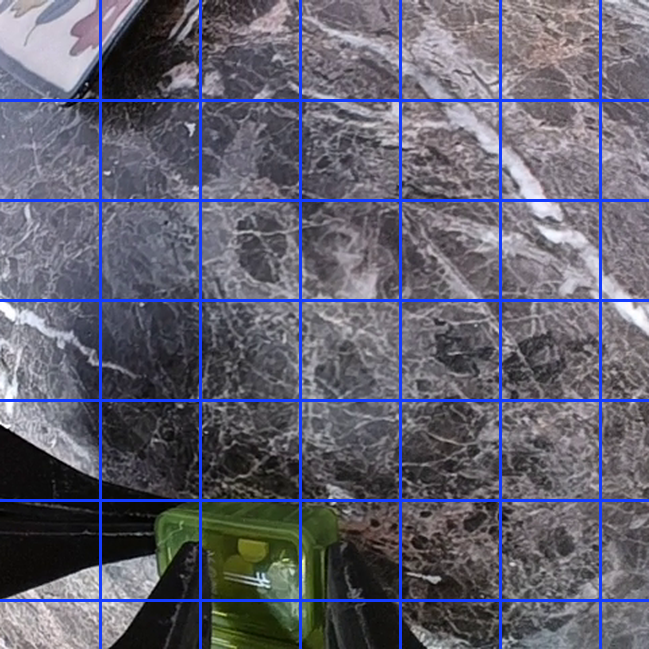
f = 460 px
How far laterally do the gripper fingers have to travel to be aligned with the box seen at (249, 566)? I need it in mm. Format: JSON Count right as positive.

{"right_mm": -4}

